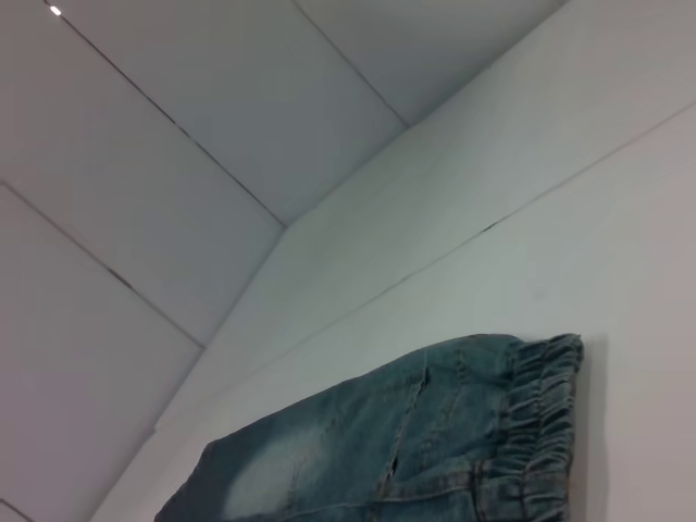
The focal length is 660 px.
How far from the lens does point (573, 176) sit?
560 mm

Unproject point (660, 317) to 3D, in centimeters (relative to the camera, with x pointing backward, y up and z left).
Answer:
(-35.8, -2.9, -16.5)

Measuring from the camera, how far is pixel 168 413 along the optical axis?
1.059m

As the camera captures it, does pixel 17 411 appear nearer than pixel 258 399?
No

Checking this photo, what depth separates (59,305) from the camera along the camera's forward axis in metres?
1.054

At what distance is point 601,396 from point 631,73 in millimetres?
401

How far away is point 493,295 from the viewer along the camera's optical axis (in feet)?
1.691

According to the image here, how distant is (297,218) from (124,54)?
0.467 metres

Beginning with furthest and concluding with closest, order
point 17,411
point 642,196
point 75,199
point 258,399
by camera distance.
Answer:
1. point 75,199
2. point 17,411
3. point 258,399
4. point 642,196

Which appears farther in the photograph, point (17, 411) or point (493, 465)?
point (17, 411)

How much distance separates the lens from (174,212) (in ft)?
4.165

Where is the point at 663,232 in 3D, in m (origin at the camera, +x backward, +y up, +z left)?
(-0.410, 0.020, -0.191)

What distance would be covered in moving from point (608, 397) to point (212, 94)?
112.4 centimetres

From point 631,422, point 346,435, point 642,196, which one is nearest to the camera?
point 631,422

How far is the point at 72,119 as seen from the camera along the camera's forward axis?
1197mm

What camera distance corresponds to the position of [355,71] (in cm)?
120.6

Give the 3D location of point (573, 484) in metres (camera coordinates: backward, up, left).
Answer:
(-0.320, -0.106, -0.106)

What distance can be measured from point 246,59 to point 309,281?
0.506 metres

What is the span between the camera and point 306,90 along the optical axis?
1.254 meters

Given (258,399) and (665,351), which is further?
(258,399)

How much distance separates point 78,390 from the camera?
1019 mm

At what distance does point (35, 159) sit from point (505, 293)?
3.025 ft

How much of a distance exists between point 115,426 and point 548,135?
77.4 cm
